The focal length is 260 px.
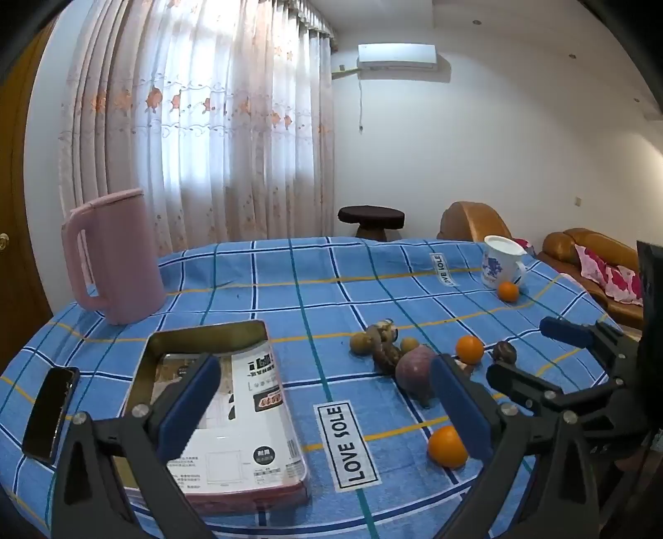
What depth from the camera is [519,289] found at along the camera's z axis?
442 mm

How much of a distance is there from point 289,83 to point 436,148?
5.055 ft

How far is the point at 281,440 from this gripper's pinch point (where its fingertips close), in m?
0.126

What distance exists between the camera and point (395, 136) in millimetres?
2205

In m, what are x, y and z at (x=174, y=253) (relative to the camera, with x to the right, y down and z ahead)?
(-0.327, -0.065, 0.481)

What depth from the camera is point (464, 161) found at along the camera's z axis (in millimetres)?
2055

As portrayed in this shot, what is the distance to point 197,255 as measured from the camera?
47.6 centimetres

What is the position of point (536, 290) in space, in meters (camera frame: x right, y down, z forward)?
(0.466, 0.015, 0.411)

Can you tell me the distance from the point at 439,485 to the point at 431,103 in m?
2.833

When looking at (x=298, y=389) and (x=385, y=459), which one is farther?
(x=298, y=389)

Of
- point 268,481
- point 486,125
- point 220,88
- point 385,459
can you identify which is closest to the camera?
point 268,481

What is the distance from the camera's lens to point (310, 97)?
1805 mm

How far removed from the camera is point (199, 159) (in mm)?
1070

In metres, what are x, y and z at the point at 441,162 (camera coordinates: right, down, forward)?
(1.189, -1.222, 2.147)

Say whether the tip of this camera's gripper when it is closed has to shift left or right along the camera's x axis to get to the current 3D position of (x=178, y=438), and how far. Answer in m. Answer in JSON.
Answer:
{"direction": "left", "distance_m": 0.049}

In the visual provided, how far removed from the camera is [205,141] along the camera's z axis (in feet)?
3.441

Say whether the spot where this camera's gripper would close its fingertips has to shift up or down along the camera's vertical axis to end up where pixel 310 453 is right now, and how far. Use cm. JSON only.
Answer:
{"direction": "down", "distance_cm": 11.1}

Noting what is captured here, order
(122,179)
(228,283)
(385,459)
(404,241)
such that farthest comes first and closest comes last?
(122,179) > (404,241) > (228,283) > (385,459)

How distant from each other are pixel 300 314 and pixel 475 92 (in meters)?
2.854

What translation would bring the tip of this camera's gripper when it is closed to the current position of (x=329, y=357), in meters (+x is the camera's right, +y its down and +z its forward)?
(0.007, 0.054, 0.167)

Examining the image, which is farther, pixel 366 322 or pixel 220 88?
pixel 220 88

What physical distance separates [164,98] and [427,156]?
7.620 ft

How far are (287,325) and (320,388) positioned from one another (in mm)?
126

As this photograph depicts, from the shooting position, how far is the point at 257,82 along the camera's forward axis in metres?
1.180

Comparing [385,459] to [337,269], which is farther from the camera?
[337,269]

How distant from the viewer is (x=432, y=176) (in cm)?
224.4

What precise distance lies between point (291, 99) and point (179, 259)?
179.3 cm
